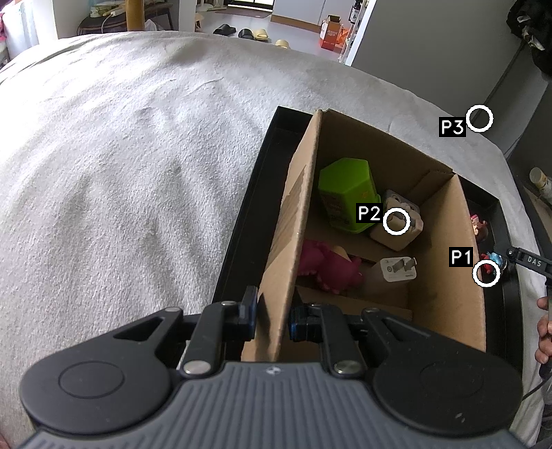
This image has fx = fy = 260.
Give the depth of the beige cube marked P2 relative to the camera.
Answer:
229 millimetres
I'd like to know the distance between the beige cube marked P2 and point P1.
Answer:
225 millimetres
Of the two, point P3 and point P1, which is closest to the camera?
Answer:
point P1
